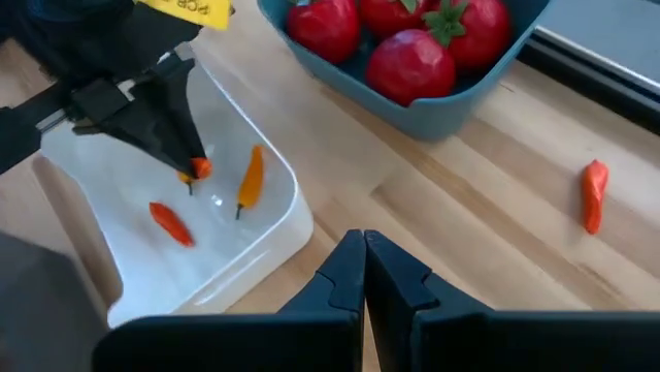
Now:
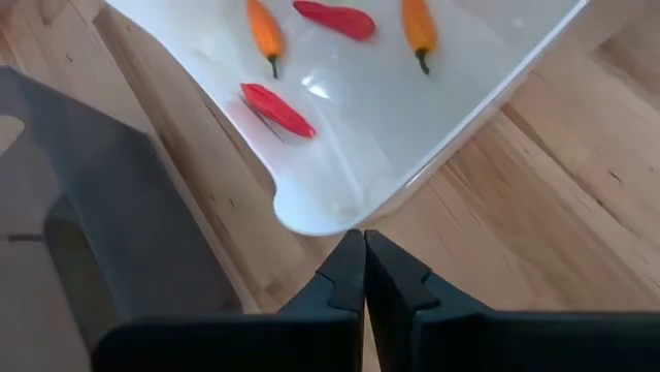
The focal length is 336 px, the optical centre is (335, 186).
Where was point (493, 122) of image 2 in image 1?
[319, 239]
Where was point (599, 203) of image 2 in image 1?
hidden
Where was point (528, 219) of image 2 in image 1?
hidden
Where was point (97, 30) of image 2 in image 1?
[35, 172]
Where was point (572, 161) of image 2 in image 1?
hidden
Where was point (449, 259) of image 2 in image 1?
hidden
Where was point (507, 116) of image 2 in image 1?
[327, 235]
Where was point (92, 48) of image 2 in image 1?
[28, 186]
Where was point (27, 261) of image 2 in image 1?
out of view
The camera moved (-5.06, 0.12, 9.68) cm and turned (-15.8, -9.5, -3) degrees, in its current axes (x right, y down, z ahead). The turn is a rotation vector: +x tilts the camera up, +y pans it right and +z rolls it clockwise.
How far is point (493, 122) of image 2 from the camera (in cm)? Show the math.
Same point in image 1: (319, 239)
Lens distortion: small
Corrected for the turn = (319, 239) rotated by (15.8, 9.5, 3) degrees = (375, 146)
Shift in x = 375 - 493 = -118 px
Pixels from centre = 375 - 335 = 40 px
Depth = (focal length × move right - pixels from centre × move ahead) / shift = (336 × (-5.06) - 40 × 9.68) / (-118) = (-1700.16 - 387.2) / (-118) = -2087.36 / (-118) = 17.7 cm
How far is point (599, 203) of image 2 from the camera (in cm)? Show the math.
Same point in image 1: hidden, so can't triangulate
Estimated depth ≈ 15.5 cm
